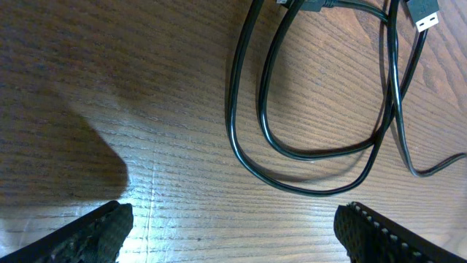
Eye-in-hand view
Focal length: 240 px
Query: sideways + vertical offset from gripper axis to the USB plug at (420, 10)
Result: Right by 12.9 centimeters, up by 7.6 centimeters.
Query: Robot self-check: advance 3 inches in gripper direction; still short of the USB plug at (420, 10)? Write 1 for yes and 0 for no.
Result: 1
